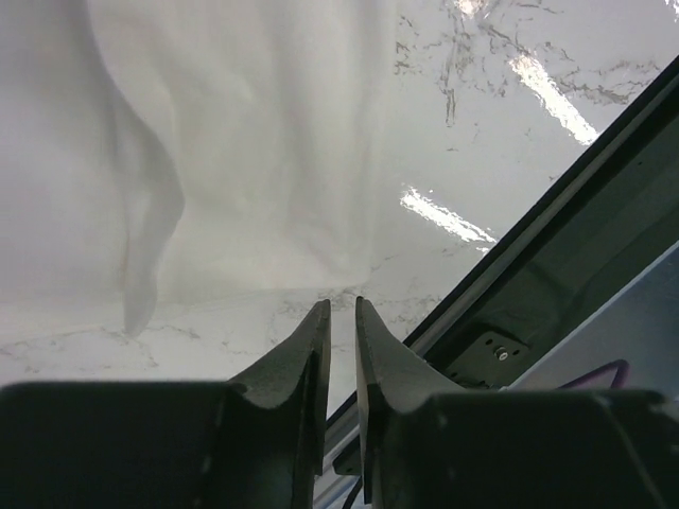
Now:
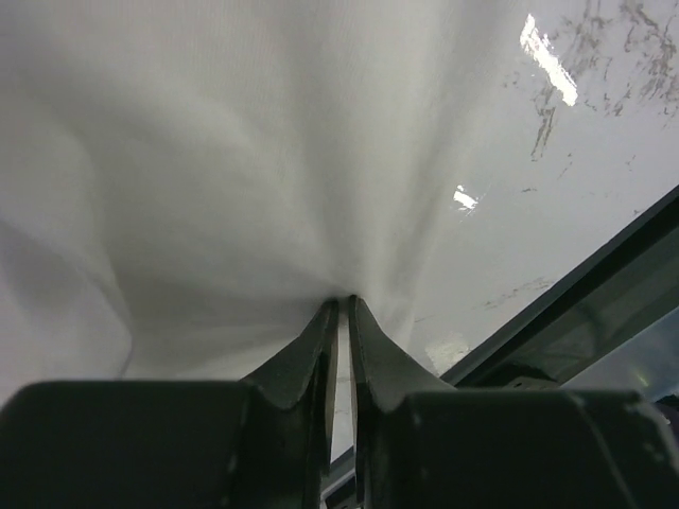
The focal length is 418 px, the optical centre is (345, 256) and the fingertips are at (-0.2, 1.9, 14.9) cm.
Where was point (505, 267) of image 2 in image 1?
[450, 216]
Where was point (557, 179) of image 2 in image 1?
[472, 143]
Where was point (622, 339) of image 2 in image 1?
[589, 307]
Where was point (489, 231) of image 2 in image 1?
[428, 182]
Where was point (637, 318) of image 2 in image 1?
[592, 283]
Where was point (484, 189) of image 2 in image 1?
[415, 145]
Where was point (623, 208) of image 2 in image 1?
[537, 174]
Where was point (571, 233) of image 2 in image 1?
[499, 191]
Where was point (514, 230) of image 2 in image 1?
[448, 183]
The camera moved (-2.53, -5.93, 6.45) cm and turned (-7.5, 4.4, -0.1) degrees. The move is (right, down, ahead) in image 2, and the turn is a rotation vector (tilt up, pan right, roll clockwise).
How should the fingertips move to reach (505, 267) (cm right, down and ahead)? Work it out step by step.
Same point in image 1: (450, 216)
Lens distortion: small
With the camera's turn undone = (450, 216) rotated by (7.5, -4.4, 0.1) degrees = (418, 161)
Parallax in y = 161 - 267 = -106 px
Pixels from centre = 161 - 256 = -95 px
Depth = (focal length * move down - pixels from centre * move ahead) / parallax = (418 * (-5.93) - (-95) * 6.45) / (-106) = (-2478.74 - (-612.75)) / (-106) = -1865.99 / (-106) = 17.6 cm
Right of the camera = (x - centre x) * depth / focal length = (505 - 345) * 17.6 / 418 = 6.7 cm
Down from the camera = (y - centre y) * depth / focal length = (267 - 256) * 17.6 / 418 = 0.5 cm
Offset = (right, down, depth) - fingertips = (6.7, 0.5, 17.6) - (-0.2, 1.9, 14.9) = (6.9, -1.4, 2.7) cm
Would the fingertips close on that exact spot? no
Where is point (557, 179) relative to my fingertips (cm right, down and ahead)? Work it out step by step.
Same point in image 1: (472, 143)
Lens distortion: small
With the camera's turn undone = (472, 143) rotated by (7.5, -4.4, 0.1) degrees = (443, 85)
Parallax in x = 443 - 557 = -114 px
Pixels from centre = 443 - 345 = 98 px
Depth = (focal length * move right - pixels from centre * move ahead) / parallax = (418 * (-2.53) - 98 * 6.45) / (-114) = (-1057.54 - 632.1) / (-114) = -1689.64 / (-114) = 14.8 cm
Right of the camera = (x - centre x) * depth / focal length = (557 - 345) * 14.8 / 418 = 7.5 cm
Down from the camera = (y - centre y) * depth / focal length = (179 - 256) * 14.8 / 418 = -2.7 cm
Offset = (right, down, depth) - fingertips = (7.5, -2.7, 14.8) - (-0.2, 1.9, 14.9) = (7.7, -4.6, -0.1) cm
Would the fingertips close on that exact spot? no
